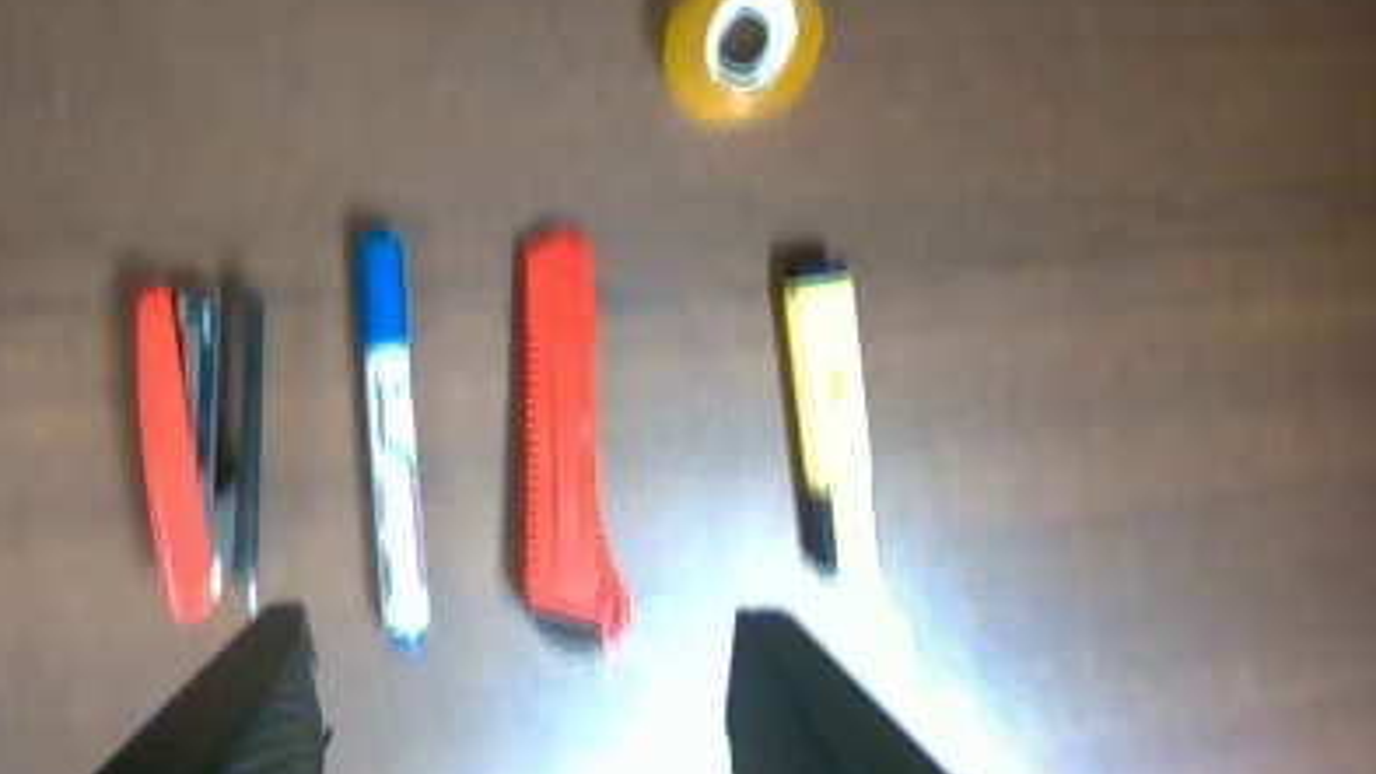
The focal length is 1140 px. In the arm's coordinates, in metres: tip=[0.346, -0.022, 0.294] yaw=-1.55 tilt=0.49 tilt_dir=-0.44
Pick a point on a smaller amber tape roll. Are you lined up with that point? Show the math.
Smaller amber tape roll: at (744, 29)
Spot straight below the gripper: (331, 347)
Gap right in the picture ≈ 0.148 m
Gap up in the picture ≈ 0.116 m
Picture right, in the arm's axes = (cos(yaw), sin(yaw)) = (cos(-1.55), sin(-1.55)) = (0.021, -1.000)
Picture up, in the arm's axes = (-sin(yaw), cos(yaw)) = (1.000, 0.021)
Move = gap right * picture right + gap up * picture up = 0.148 * (0.021, -1.000) + 0.116 * (1.000, 0.021) = (0.119, -0.146) m
New position = tip + move = (0.346, -0.022) + (0.119, -0.146) = (0.465, -0.168) m
Length of the move = sqrt(0.119^2 + (-0.146)^2) = 0.188 m
Lined up (within 0.02 m)? 0.188 >= 0.02, so no
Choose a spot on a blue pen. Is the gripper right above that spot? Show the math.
Blue pen: at (404, 579)
Spot straight below the gripper: (331, 347)
Gap right in the picture ≈ 0.024 m
Gap up in the picture ≈ -0.079 m
Picture right, in the arm's axes = (cos(yaw), sin(yaw)) = (cos(-1.55), sin(-1.55)) = (0.021, -1.000)
Picture up, in the arm's axes = (-sin(yaw), cos(yaw)) = (1.000, 0.021)
Move = gap right * picture right + gap up * picture up = 0.024 * (0.021, -1.000) + (-0.079) * (1.000, 0.021) = (-0.078, -0.026) m
New position = tip + move = (0.346, -0.022) + (-0.078, -0.026) = (0.268, -0.048) m
Length of the move = sqrt((-0.078)^2 + (-0.026)^2) = 0.082 m
Lined up (within 0.02 m)? 0.082 >= 0.02, so no
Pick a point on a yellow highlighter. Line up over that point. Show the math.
Yellow highlighter: at (814, 292)
Spot straight below the gripper: (331, 347)
Gap right in the picture ≈ 0.173 m
Gap up in the picture ≈ 0.019 m
Picture right, in the arm's axes = (cos(yaw), sin(yaw)) = (cos(-1.55), sin(-1.55)) = (0.021, -1.000)
Picture up, in the arm's axes = (-sin(yaw), cos(yaw)) = (1.000, 0.021)
Move = gap right * picture right + gap up * picture up = 0.173 * (0.021, -1.000) + 0.019 * (1.000, 0.021) = (0.023, -0.173) m
New position = tip + move = (0.346, -0.022) + (0.023, -0.173) = (0.369, -0.195) m
Length of the move = sqrt(0.023^2 + (-0.173)^2) = 0.175 m
Lined up before the move (within 0.02 m)? 0.175 >= 0.02, so no
